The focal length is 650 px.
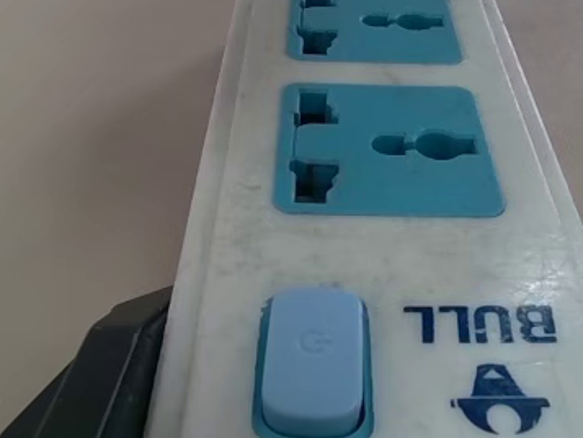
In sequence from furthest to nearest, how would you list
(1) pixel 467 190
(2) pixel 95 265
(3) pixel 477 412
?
1. (2) pixel 95 265
2. (1) pixel 467 190
3. (3) pixel 477 412

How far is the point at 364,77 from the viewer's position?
11.4cm

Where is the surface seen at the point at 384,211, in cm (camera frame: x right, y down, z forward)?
(1.3, -0.1, 9.0)

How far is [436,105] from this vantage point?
0.11 metres

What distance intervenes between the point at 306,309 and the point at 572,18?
165 mm

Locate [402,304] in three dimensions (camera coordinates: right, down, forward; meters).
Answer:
(0.013, 0.010, 0.078)

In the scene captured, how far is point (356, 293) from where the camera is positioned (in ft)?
0.26

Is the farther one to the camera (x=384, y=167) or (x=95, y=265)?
(x=95, y=265)

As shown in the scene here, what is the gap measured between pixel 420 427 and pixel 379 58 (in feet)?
0.24

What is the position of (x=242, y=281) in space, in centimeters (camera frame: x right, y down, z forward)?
(-0.6, 0.8, 8.1)

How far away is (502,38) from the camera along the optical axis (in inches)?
4.96

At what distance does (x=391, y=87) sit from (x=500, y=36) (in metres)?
0.03

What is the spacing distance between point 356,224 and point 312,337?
0.073 ft

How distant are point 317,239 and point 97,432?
37 mm

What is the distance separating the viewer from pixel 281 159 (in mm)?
99

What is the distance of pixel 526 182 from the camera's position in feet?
0.31

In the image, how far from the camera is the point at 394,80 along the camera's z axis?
0.371 feet

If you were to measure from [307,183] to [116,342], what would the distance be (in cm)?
3.9

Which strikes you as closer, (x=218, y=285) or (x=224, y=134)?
(x=218, y=285)

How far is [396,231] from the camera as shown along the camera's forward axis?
87 mm

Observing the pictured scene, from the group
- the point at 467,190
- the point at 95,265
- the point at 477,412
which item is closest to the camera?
the point at 477,412

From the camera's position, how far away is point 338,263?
83 millimetres

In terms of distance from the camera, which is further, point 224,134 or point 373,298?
point 224,134
